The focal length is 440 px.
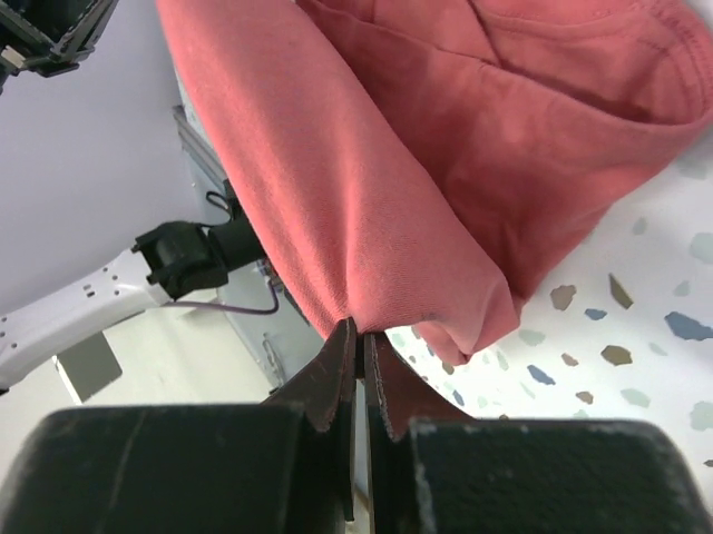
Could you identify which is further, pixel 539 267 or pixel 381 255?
pixel 539 267

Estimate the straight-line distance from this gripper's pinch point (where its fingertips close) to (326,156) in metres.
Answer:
0.06

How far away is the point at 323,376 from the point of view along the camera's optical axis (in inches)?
3.62

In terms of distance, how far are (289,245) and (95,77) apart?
62.8 centimetres

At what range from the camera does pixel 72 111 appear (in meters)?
0.62

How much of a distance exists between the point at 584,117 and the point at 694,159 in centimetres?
4.2

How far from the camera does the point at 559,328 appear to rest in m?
0.25

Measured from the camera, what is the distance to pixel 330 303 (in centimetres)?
15.2

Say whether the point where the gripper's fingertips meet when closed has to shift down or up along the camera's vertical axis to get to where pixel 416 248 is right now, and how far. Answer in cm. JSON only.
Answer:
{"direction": "up", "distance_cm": 2.6}

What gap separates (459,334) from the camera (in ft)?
0.56

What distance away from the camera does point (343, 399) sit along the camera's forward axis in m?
0.08

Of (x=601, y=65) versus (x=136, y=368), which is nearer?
(x=601, y=65)

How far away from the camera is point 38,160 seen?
2.097 feet

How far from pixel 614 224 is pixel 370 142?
0.12 meters

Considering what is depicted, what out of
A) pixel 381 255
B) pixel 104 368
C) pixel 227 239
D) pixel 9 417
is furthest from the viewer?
pixel 9 417

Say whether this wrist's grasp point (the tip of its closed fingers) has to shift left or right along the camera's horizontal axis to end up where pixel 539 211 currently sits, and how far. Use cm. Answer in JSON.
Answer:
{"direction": "right", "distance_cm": 8.6}

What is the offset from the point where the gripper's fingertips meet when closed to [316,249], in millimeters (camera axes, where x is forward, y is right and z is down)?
(5, -16, -26)

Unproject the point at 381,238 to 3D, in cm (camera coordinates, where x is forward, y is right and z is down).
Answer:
(14.5, 0.5, -1.2)

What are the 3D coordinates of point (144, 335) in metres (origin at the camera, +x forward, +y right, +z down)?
(2.981, -1.514, 0.421)

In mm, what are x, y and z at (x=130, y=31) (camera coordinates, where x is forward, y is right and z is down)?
(598, -324, -335)

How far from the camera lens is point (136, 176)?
2.452ft

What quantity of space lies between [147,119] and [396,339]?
56.0 cm

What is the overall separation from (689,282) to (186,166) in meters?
0.79

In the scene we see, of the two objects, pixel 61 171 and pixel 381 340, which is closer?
pixel 381 340

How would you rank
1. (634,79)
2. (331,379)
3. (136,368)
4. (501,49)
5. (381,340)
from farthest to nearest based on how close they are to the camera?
(136,368), (501,49), (634,79), (381,340), (331,379)

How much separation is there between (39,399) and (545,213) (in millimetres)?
2281

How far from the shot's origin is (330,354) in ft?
0.35
